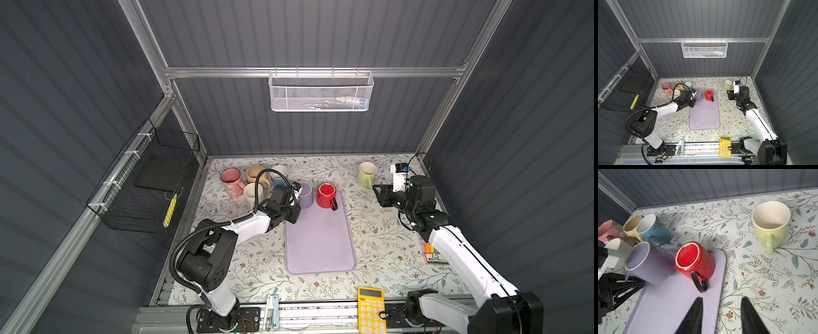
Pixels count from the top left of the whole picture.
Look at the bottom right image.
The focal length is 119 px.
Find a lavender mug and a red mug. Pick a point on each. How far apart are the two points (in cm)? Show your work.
Lavender mug: at (650, 262), depth ≈ 28.9 cm
Red mug: at (695, 260), depth ≈ 28.8 cm
Difference in the image plane ≈ 10.8 cm
Depth difference = 28.9 − 28.8 = 0.1 cm
Total distance = √(difference in the image plane² + depth difference²) = √(10.8² + 0.1²) = 10.8 cm
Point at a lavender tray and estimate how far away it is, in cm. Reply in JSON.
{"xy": [668, 306], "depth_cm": 33.8}
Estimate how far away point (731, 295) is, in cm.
30.2
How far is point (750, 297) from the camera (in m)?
0.287
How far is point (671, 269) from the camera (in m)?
0.339
